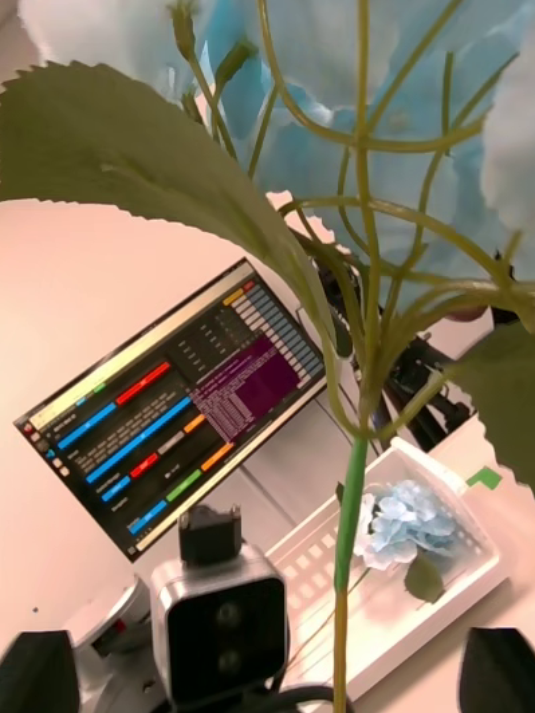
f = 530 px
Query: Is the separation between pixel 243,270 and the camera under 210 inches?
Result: yes
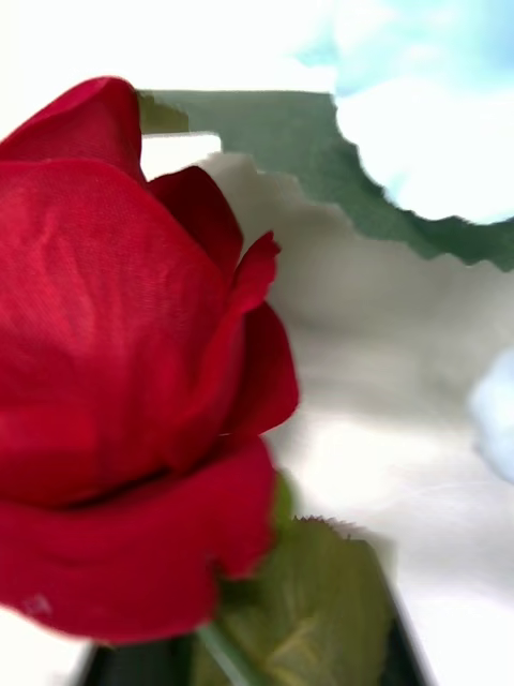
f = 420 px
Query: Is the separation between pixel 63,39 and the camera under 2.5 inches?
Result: no
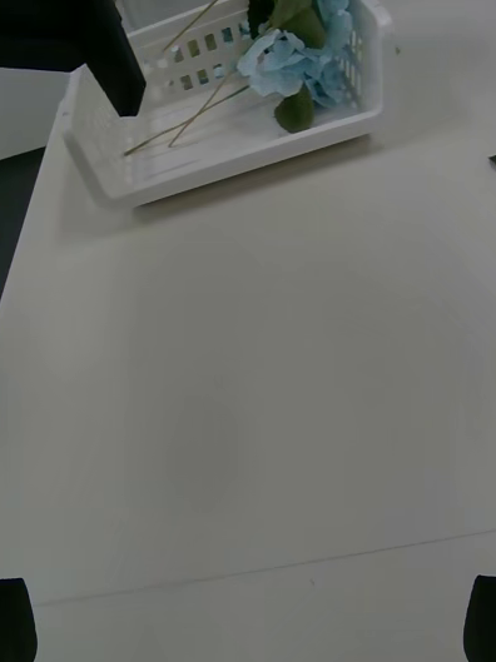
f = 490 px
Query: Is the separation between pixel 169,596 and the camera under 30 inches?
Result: yes
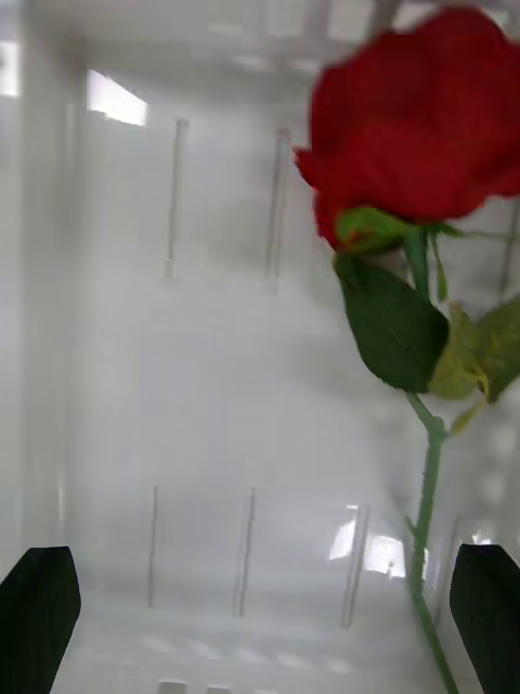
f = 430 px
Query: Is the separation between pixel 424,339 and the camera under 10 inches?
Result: yes
